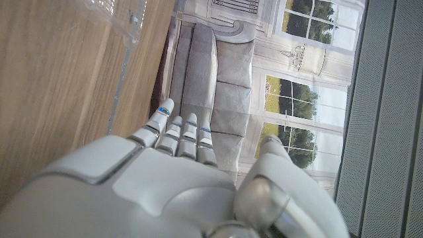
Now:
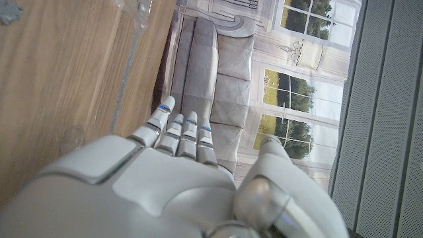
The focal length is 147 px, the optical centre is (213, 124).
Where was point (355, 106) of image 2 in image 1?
[357, 108]
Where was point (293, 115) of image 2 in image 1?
[295, 122]
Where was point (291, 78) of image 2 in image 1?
[293, 84]
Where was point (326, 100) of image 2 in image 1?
[329, 106]
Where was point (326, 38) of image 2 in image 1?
[328, 42]
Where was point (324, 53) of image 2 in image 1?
[327, 58]
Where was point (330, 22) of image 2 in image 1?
[333, 26]
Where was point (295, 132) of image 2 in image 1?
[298, 140]
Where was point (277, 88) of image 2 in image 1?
[279, 95]
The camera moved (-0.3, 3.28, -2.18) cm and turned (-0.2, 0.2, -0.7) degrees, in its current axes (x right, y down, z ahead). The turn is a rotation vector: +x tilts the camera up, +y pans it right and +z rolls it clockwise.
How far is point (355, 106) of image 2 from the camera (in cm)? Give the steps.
Same point in image 1: (357, 108)
Lens distortion: small
With the camera's turn undone = (357, 108) rotated by (0.2, -0.2, 0.7) degrees = (356, 109)
Parallax in y = 109 − 106 = 3 px, too small to triangulate
Estimated depth ≈ 134.8 cm
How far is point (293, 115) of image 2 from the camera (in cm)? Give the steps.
Same point in image 1: (295, 122)
Lens distortion: small
With the camera's turn undone = (295, 122) rotated by (0.2, -0.2, 0.7) degrees = (294, 122)
Parallax in y = 122 − 115 = 7 px, too small to triangulate
Estimated depth ≈ 64.8 cm
